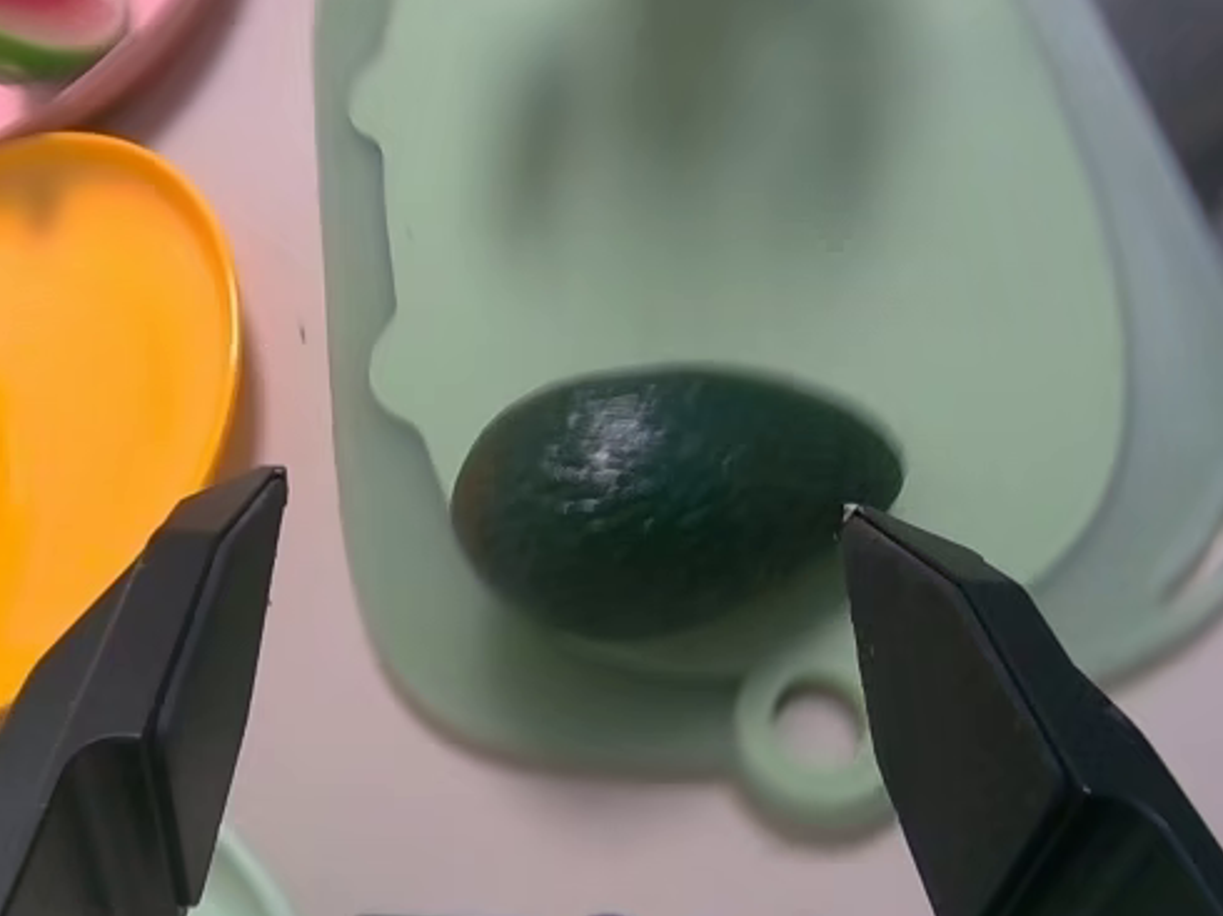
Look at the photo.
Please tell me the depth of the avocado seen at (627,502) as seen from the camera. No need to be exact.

18 centimetres from the camera.

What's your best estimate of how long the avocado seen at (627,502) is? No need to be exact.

Roughly 9 centimetres.

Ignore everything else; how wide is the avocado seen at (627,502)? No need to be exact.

I'd put it at 5 centimetres.

